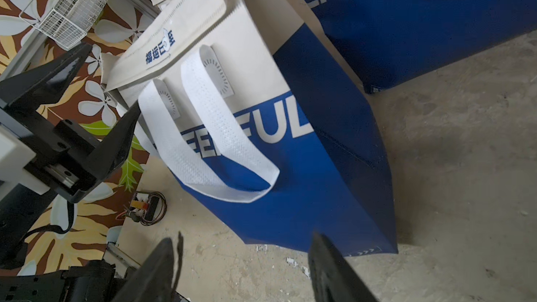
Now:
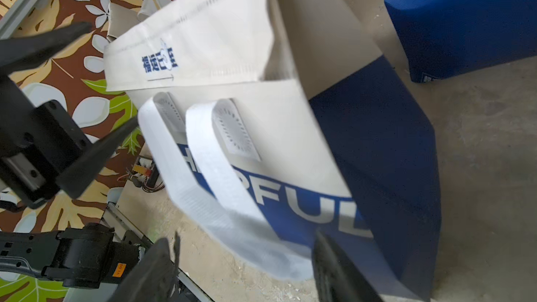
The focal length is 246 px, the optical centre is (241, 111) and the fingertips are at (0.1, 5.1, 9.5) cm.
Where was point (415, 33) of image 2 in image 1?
[354, 54]
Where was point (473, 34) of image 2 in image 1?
[396, 51]
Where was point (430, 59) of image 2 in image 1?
[372, 73]
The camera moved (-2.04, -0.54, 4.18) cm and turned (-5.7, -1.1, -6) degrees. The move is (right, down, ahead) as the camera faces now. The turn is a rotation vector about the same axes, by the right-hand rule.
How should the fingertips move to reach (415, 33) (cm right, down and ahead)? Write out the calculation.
Match in image 1: (354, 54)
Lens distortion: small
With the camera's turn undone = (354, 54) rotated by (5.7, 1.1, 6) degrees = (370, 40)
Parallax in x = 370 − 415 = -45 px
Pixels from centre = 370 − 241 = 129 px
Depth = (focal length × move right − pixels from centre × move ahead) ÷ parallax = (246 × (-2.04) − 129 × 4.18) ÷ (-45) = (-501.84 − 539.22) ÷ (-45) = -1041.06 ÷ (-45) = 23.1 cm
Right of the camera ≈ 16.4 cm
Down from the camera ≈ -6.8 cm
Offset = (right, down, depth) − fingertips = (16.4, -6.8, 23.1) − (0.1, 5.1, 9.5) = (16.3, -11.9, 13.6) cm
Between the fingers? no
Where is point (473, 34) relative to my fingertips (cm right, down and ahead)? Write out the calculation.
Match in image 1: (396, 51)
Lens distortion: small
With the camera's turn undone = (396, 51) rotated by (5.7, 1.1, 6) degrees = (414, 41)
Parallax in x = 414 − 473 = -59 px
Pixels from centre = 414 − 241 = 173 px
Depth = (focal length × move right − pixels from centre × move ahead) ÷ parallax = (246 × (-2.04) − 173 × 4.18) ÷ (-59) = (-501.84 − 723.14) ÷ (-59) = -1224.98 ÷ (-59) = 20.8 cm
Right of the camera ≈ 19.7 cm
Down from the camera ≈ -6.1 cm
Offset = (right, down, depth) − fingertips = (19.7, -6.1, 20.8) − (0.1, 5.1, 9.5) = (19.6, -11.2, 11.3) cm
Between the fingers? no
